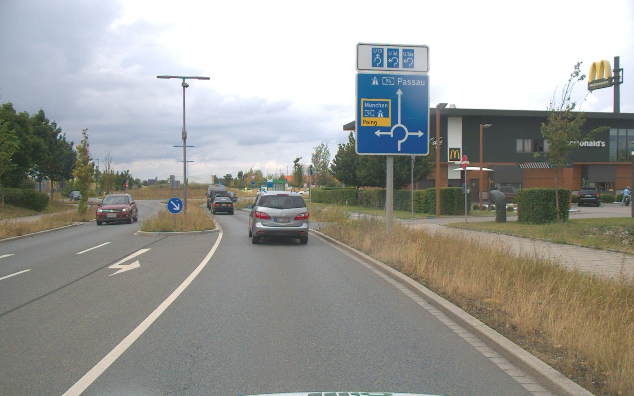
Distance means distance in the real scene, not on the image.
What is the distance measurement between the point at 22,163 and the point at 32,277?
3833 centimetres

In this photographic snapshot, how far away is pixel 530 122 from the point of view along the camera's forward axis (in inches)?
2318

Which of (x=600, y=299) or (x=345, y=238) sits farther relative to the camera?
(x=345, y=238)

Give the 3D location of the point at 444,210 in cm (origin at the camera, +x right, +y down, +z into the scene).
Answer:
(702, 88, 3062)

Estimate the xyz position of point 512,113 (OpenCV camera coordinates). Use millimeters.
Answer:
(20185, -8170, 56383)

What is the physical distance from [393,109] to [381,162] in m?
20.3

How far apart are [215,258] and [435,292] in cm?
659

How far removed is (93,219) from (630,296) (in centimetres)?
3433

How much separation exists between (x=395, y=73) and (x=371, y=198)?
2686 cm

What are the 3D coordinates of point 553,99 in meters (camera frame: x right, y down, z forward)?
(9.22, -3.61, 21.24)

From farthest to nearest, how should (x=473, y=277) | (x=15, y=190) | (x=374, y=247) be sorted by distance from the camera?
(x=15, y=190), (x=374, y=247), (x=473, y=277)

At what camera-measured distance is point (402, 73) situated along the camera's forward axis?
699 inches

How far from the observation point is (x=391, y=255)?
1185 cm

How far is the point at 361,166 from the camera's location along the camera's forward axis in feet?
130

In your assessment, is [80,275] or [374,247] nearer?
[80,275]

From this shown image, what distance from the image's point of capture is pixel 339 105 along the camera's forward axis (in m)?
17.7

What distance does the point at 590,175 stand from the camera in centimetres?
5946

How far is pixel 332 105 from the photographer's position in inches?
690

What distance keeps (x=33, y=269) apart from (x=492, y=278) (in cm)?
937

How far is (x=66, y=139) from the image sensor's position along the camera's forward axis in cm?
6244

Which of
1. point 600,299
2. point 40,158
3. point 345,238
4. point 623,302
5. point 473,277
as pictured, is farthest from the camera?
point 40,158

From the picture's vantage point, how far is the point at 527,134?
5821cm

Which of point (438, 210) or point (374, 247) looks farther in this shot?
point (438, 210)
